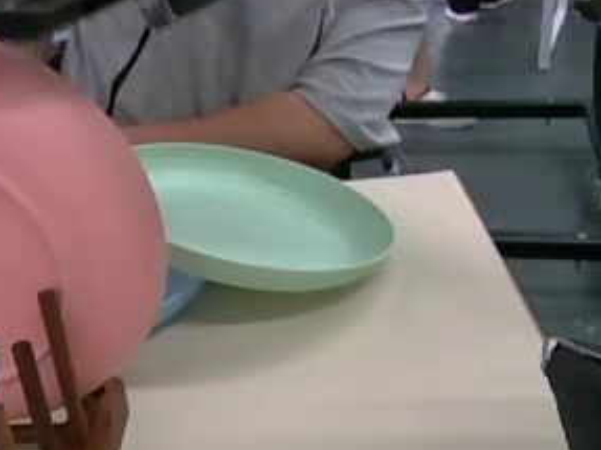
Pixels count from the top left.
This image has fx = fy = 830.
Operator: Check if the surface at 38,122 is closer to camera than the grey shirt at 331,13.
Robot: Yes
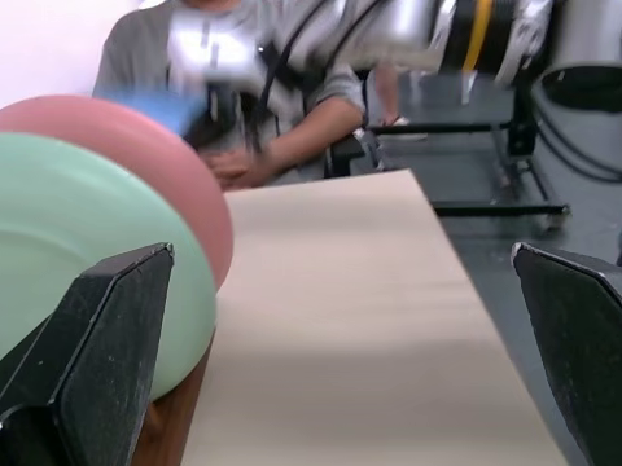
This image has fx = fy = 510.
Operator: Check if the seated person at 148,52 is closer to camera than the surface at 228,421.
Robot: No
